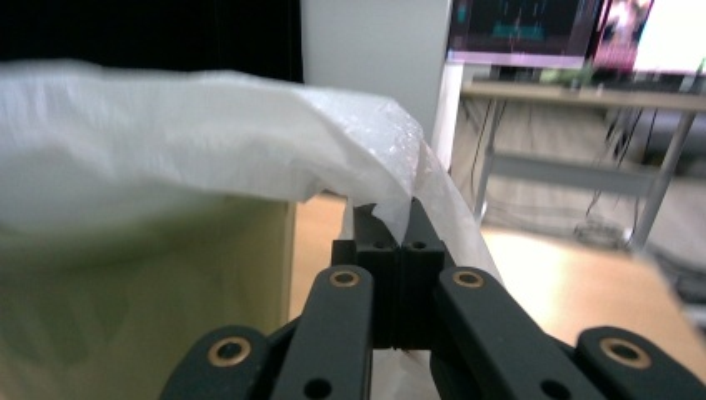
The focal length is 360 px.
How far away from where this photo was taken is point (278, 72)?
158.2cm

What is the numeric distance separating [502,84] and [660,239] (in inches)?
46.42

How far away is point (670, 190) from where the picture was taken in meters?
2.42

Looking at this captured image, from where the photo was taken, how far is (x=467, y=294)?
66 millimetres

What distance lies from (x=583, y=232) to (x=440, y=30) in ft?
4.06

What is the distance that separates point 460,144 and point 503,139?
0.53 meters

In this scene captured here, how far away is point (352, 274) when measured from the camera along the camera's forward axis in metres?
0.07

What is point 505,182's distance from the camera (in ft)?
8.15

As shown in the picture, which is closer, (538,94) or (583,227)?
(538,94)

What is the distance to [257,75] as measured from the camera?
1.58m

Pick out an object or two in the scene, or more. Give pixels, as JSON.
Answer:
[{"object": "bag", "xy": [250, 142]}]

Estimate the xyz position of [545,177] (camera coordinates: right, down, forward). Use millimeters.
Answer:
(943, -107, 1762)

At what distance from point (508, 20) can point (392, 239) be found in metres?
1.83

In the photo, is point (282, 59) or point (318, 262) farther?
point (282, 59)

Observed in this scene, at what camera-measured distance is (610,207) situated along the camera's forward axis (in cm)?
210.3

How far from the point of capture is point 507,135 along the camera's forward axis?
3681 mm

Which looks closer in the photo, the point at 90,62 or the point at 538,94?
the point at 90,62

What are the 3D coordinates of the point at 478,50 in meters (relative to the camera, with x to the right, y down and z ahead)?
(0.582, -0.684, 1.660)
